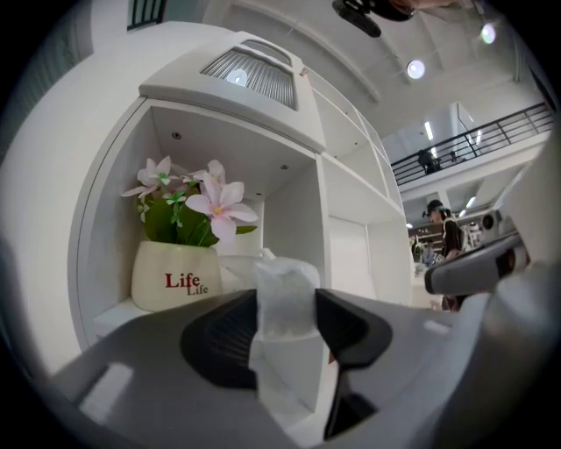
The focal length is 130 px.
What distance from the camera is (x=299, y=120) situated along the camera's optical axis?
0.189m

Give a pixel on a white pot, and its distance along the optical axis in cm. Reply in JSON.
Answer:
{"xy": [174, 275], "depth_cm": 11.6}

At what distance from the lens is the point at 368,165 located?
50.5 cm

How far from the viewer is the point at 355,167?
563 millimetres

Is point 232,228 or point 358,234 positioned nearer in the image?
point 232,228

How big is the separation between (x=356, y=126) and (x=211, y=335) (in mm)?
696

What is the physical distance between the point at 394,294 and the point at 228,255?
0.862 metres

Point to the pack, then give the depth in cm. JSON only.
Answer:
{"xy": [285, 295], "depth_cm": 9.1}

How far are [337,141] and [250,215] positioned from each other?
619mm

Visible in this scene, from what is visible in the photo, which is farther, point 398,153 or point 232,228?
point 398,153

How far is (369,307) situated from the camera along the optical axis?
50mm

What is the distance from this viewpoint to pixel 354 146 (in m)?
0.549

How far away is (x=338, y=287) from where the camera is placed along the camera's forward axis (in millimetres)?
530

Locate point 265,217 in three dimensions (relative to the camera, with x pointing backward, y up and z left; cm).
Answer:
(-37.5, 1.7, 5.0)

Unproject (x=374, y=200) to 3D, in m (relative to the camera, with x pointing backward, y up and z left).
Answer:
(-0.403, 0.082, -0.321)

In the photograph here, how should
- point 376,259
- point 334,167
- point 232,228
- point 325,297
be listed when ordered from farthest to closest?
point 376,259, point 334,167, point 232,228, point 325,297

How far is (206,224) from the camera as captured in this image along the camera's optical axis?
154 millimetres

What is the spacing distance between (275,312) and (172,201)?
0.480ft

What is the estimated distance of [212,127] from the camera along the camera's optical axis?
14.3cm
